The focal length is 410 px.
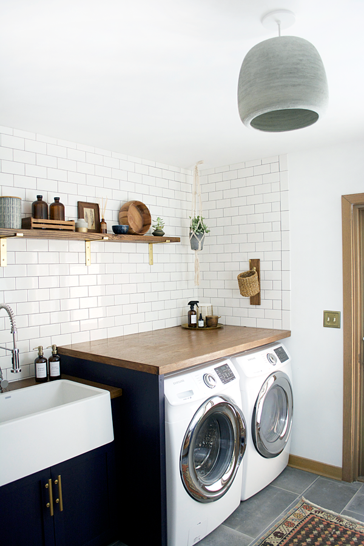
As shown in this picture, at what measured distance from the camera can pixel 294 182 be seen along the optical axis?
3.28 m

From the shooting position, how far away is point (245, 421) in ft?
8.49

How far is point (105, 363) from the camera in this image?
2.41 m

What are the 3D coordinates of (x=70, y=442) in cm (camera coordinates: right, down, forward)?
(-56, 84, 201)

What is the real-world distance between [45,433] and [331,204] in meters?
2.50

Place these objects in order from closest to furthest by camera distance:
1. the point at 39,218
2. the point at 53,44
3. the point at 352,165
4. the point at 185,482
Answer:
1. the point at 53,44
2. the point at 185,482
3. the point at 39,218
4. the point at 352,165

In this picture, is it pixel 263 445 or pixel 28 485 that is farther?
pixel 263 445

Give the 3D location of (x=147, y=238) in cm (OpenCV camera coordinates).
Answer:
(-27, -27, 312)

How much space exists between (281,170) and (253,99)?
6.85 feet

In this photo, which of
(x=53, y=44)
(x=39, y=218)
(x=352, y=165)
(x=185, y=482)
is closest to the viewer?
(x=53, y=44)

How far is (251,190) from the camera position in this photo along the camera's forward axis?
352cm

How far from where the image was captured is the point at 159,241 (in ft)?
10.5

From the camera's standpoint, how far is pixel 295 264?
3279 millimetres

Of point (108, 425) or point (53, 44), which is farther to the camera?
point (108, 425)

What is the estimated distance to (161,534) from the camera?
2.12 metres

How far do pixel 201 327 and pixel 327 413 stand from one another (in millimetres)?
1179

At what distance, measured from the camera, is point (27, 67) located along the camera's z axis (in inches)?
71.8

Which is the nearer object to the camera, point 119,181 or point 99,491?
point 99,491

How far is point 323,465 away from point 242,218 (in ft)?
6.82

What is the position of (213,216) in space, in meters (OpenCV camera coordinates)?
(0.29, -0.52, 3.77)

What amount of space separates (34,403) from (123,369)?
575mm

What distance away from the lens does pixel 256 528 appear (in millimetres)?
2441

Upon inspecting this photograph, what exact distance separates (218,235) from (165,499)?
2268 mm
